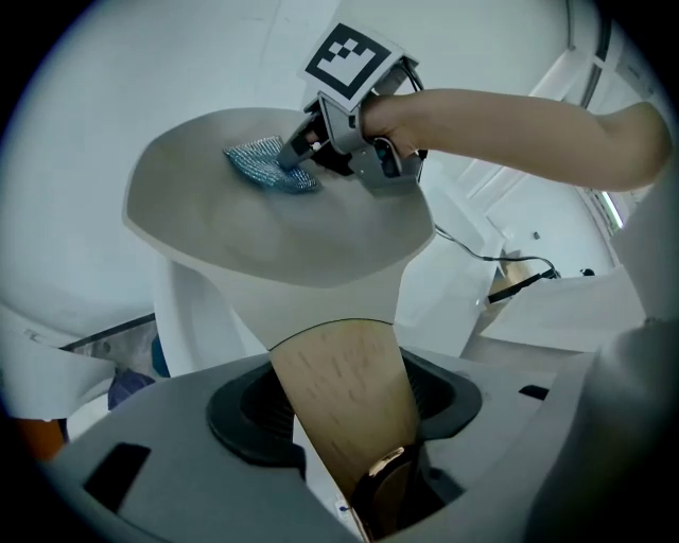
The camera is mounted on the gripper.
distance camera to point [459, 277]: 365 millimetres
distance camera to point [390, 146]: 128 millimetres
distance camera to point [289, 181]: 194 millimetres
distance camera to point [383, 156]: 139 millimetres
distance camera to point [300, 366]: 68 millimetres
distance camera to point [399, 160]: 140 millimetres
